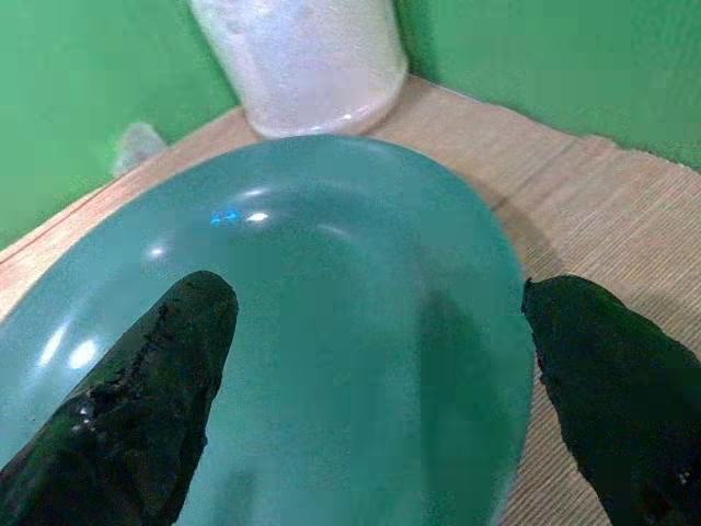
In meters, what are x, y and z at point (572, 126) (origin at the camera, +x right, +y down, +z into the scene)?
(0.106, -0.063, 0.211)

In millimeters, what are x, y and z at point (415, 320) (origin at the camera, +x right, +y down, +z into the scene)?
(23, 22, 156)

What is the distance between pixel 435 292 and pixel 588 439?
0.274 feet

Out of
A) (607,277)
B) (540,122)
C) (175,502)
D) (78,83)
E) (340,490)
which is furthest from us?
(78,83)

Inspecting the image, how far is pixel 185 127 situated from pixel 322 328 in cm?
22.4

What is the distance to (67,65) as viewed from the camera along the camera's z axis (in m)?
0.277

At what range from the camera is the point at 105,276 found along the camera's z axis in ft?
0.732

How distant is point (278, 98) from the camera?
0.834 ft

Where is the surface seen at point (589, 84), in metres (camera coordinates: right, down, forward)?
(0.103, -0.075, 0.191)

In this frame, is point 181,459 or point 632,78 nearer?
point 181,459

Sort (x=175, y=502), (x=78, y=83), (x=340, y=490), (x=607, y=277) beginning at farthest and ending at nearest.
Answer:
(x=78, y=83)
(x=607, y=277)
(x=340, y=490)
(x=175, y=502)

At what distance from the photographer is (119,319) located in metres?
0.216

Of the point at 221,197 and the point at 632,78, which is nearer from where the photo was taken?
the point at 632,78

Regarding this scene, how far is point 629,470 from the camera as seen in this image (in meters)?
0.066

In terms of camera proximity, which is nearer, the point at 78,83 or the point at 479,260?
the point at 479,260

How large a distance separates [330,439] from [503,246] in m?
0.084

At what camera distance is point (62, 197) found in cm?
31.5

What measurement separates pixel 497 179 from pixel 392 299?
8.8 cm

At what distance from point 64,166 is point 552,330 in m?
0.332

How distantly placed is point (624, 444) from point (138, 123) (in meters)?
0.332

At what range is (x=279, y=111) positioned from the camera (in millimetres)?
262

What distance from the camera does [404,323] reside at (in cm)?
15.8

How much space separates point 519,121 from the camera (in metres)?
0.233
